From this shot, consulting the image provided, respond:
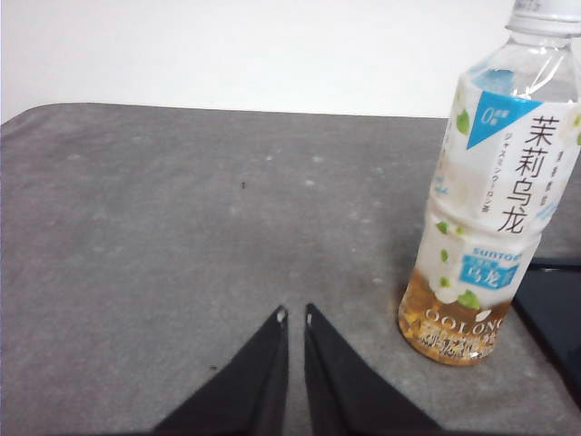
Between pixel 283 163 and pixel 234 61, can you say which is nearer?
pixel 283 163

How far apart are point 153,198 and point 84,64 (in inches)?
14.54

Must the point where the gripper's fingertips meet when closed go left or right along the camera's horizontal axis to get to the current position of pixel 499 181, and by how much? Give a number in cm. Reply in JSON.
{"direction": "right", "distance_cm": 9.6}

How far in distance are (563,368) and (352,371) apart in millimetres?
257

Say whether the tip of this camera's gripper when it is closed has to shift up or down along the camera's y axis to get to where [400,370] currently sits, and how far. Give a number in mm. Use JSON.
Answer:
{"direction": "down", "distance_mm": 68}

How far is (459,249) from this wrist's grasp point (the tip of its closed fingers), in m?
0.137

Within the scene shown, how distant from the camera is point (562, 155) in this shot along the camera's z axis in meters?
0.191

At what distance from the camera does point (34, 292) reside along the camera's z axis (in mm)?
307

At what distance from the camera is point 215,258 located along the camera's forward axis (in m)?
0.356

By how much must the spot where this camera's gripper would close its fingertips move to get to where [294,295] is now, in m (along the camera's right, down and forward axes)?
(-0.003, 0.030, 0.197)

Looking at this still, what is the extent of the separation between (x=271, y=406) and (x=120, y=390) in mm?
190

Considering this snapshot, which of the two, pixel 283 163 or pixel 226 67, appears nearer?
pixel 283 163

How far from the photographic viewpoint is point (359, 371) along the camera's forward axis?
84 mm

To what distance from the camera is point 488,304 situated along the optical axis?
24.1cm

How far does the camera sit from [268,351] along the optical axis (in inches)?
3.62

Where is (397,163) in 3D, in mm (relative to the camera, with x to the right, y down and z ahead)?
(134, -75, 555)

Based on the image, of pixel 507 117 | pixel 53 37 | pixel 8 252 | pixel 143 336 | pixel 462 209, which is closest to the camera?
pixel 507 117

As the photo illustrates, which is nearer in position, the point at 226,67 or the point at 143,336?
the point at 143,336

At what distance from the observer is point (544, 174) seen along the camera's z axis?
195 mm

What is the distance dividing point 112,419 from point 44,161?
1.270 ft

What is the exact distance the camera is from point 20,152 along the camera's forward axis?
20.47 inches

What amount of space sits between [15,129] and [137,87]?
7.44 inches

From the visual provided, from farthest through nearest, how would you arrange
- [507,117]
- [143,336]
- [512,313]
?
[512,313], [143,336], [507,117]

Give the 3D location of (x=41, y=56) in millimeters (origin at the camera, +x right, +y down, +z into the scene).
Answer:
(-406, -257, 655)

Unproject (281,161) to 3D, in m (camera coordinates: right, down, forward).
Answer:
(-0.020, -0.076, 0.541)

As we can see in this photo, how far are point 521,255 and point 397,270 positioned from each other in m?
0.141

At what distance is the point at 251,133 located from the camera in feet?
2.064
